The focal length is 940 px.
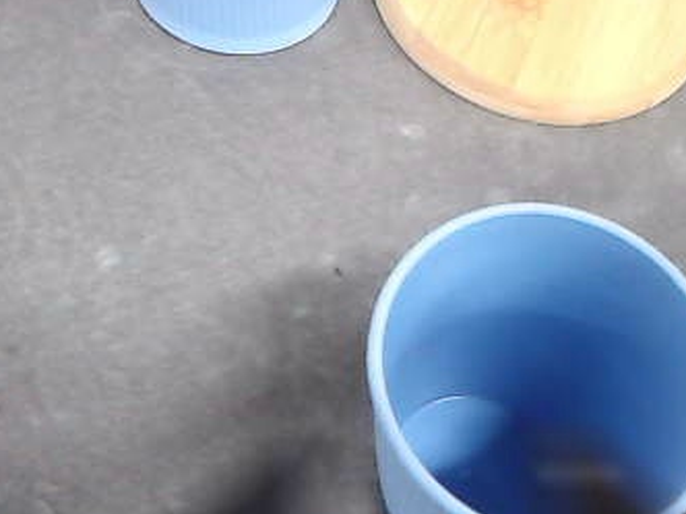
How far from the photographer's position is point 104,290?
0.331 meters

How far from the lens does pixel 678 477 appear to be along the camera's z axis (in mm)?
212

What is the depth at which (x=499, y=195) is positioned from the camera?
0.360m

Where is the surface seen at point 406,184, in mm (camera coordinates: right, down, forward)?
(24, -28, 360)

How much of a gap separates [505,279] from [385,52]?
6.53 inches

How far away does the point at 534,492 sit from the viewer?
0.995 ft

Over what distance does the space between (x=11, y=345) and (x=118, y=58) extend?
123 mm

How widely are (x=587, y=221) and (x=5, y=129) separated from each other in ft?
0.750

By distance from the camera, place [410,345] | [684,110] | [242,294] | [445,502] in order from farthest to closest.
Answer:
[684,110] → [242,294] → [410,345] → [445,502]

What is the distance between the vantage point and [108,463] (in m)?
0.304

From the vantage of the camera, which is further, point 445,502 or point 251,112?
point 251,112

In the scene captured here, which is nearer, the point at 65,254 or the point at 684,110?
the point at 65,254

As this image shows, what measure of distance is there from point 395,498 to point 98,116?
0.194 m

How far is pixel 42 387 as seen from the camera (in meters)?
0.314

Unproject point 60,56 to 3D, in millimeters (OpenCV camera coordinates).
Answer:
(-109, -78, 376)

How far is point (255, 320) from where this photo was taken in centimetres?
32.9

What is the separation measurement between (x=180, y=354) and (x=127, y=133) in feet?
0.304

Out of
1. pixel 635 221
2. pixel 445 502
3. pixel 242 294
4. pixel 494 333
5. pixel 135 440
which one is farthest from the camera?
pixel 635 221

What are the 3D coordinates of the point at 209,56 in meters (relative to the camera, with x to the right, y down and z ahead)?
(-0.053, -0.081, 0.382)

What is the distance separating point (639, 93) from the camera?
0.374 metres

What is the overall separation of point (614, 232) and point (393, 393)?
79mm

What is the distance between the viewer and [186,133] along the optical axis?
0.364 meters
